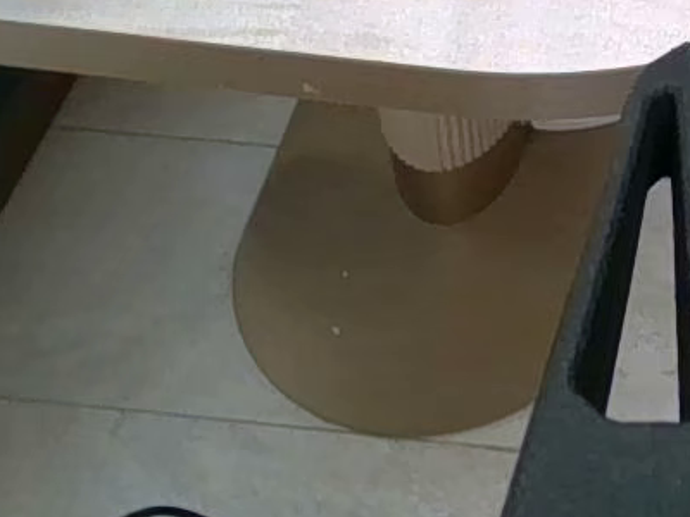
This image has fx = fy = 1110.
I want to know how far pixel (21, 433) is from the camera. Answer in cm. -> about 117.9cm
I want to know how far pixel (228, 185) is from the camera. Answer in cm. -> about 129.1cm
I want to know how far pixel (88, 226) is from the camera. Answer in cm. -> about 130.3cm
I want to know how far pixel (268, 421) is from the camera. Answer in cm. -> about 112.3cm
